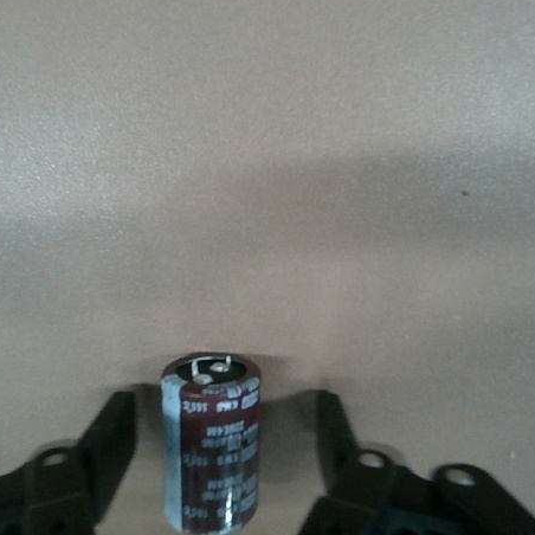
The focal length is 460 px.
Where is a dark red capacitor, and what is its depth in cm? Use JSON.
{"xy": [213, 443], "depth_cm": 12.9}
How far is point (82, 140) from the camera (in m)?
0.147
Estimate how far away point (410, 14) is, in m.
0.136
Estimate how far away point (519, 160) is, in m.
0.141
